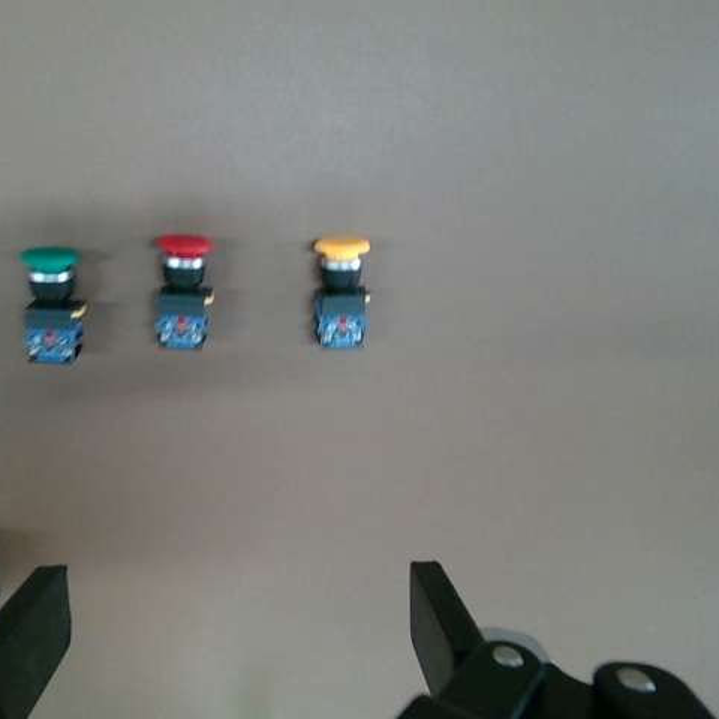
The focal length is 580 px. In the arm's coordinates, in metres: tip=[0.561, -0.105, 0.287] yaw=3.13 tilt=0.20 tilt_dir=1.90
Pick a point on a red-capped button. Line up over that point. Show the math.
Red-capped button: at (179, 246)
Where the gripper would land: (232, 324)
Error right in the picture ~ -0.035 m
Error up in the picture ~ 0.063 m
Picture right, in the arm's axes = (cos(yaw), sin(yaw)) = (cos(3.13), sin(3.13)) = (-1.000, 0.012)
Picture up, in the arm's axes = (-sin(yaw), cos(yaw)) = (-0.012, -1.000)
Move = error right * picture right + error up * picture up = -0.035 * (-1.000, 0.012) + 0.063 * (-0.012, -1.000) = (0.034, -0.063) m
New position = tip + move = (0.561, -0.105) + (0.034, -0.063) = (0.595, -0.168) m
Distance to move = sqrt(0.034**2 + (-0.063)**2) = 0.072 m
Already lined up (within 0.02 m)? 0.072 >= 0.02, so no
